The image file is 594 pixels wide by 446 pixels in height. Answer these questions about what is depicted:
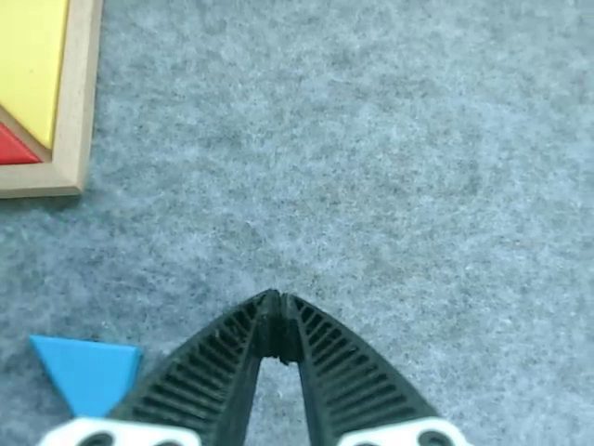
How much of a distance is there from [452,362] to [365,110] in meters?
0.100

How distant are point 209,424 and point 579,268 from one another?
0.469 ft

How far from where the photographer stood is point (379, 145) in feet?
0.539

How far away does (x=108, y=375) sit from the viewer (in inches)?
5.14

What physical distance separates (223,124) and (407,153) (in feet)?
0.241

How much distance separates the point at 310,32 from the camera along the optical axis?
0.585 feet

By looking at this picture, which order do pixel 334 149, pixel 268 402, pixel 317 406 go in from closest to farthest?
pixel 317 406
pixel 268 402
pixel 334 149

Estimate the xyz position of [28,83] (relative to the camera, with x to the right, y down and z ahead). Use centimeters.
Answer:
(-10.4, -5.3, 15.7)

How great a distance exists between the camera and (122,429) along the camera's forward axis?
72 mm

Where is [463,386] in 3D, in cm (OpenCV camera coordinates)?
(5.3, 5.5, 14.2)

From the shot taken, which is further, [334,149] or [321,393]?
[334,149]

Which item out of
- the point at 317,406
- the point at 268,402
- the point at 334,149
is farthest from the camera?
the point at 334,149

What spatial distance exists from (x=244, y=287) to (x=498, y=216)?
98 millimetres

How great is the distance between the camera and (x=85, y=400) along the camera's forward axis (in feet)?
0.422

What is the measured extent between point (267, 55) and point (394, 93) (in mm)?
55

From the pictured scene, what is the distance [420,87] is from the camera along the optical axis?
0.172 m

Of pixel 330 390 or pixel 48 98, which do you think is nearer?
pixel 330 390

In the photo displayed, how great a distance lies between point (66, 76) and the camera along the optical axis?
0.159 metres

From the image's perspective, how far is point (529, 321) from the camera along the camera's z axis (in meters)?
0.149

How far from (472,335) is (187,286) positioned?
10.2cm

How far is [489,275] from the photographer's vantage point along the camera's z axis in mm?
153

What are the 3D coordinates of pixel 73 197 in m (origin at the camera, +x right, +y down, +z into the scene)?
(-0.086, -0.010, 0.155)
